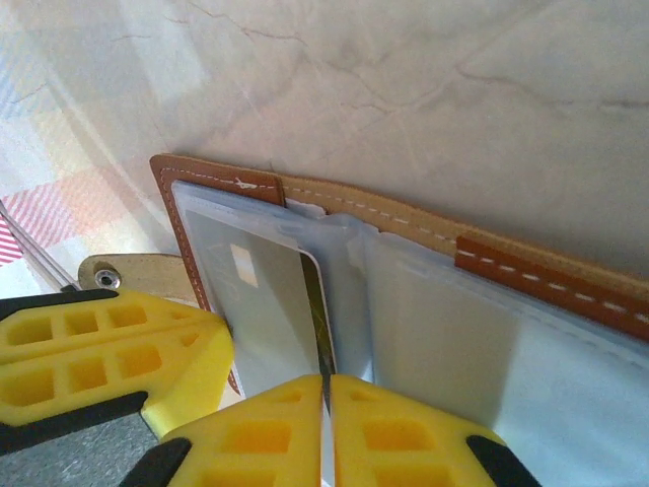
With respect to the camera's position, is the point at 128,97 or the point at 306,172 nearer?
the point at 306,172

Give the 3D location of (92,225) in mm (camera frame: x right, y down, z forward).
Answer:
(-126, -11, 220)

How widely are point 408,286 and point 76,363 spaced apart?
85mm

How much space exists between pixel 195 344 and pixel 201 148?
0.180 ft

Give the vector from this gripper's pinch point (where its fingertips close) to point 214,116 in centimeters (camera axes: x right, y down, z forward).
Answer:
(-2.8, -6.7, 0.6)

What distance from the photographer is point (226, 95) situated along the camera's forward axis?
0.299 feet

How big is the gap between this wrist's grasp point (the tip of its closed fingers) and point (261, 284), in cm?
3.0

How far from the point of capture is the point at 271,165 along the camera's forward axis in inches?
3.61

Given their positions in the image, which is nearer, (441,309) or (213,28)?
(441,309)

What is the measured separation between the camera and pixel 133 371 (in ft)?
0.34

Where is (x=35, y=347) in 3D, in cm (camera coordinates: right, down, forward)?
(-7.2, 2.6, 10.0)

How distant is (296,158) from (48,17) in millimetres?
120

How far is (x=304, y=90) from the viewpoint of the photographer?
0.246 feet

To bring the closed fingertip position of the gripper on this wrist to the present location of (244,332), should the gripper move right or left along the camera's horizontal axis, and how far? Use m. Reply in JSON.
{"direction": "left", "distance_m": 0.024}

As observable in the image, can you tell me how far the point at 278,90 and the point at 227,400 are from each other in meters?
0.15

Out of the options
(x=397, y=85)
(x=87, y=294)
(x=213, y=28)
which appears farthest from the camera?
(x=87, y=294)

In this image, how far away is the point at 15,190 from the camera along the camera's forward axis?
335 mm

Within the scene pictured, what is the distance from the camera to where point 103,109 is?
0.462 feet

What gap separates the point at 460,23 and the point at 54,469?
4.35 inches

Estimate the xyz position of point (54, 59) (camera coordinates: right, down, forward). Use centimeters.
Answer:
(-10.2, -7.1, 15.1)

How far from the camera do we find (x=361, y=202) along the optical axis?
2.91 inches

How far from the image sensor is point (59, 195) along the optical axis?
241mm

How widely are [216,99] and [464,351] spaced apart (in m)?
0.08

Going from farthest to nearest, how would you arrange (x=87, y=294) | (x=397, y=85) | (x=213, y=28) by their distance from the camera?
(x=87, y=294) > (x=213, y=28) > (x=397, y=85)

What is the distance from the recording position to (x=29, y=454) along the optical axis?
0.08 metres

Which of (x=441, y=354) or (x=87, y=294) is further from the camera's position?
(x=87, y=294)

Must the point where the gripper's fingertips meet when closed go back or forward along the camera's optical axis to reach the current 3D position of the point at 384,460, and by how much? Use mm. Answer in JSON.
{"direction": "back", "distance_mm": 35}
